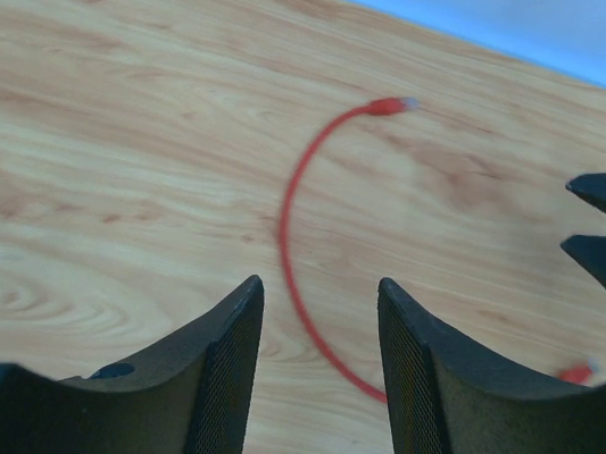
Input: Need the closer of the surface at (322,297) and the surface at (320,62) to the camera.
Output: surface at (322,297)
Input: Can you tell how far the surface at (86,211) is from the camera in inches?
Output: 12.4
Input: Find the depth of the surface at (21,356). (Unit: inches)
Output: 11.0
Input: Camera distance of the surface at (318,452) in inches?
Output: 11.1
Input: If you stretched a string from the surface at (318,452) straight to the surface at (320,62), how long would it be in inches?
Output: 12.2
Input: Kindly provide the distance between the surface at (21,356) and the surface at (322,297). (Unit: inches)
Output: 7.7
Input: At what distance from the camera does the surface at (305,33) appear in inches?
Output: 15.7
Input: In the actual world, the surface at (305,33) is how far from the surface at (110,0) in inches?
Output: 6.5
